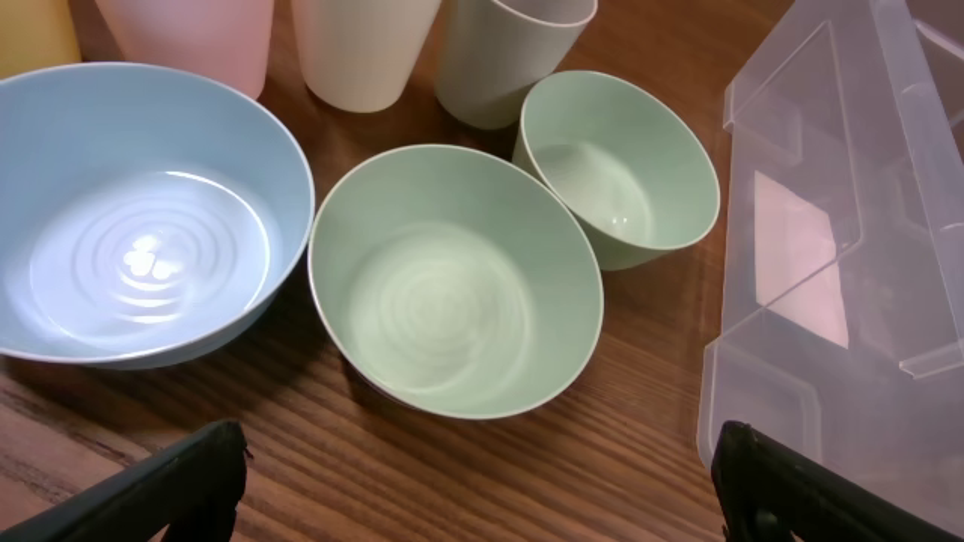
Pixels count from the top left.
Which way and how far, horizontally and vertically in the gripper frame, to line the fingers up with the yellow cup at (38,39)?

Left by 17.1cm, up by 7.1cm

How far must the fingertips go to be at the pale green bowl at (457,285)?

14.7cm

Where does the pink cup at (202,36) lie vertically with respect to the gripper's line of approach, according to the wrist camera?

Up by 7.2cm

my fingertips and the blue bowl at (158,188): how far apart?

19.7cm

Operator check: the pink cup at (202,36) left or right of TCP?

Left

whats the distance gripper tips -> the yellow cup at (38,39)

23.0cm

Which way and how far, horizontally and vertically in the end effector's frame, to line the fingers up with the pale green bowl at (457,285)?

Left by 1.2cm, down by 3.8cm

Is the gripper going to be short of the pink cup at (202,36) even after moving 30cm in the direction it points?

No

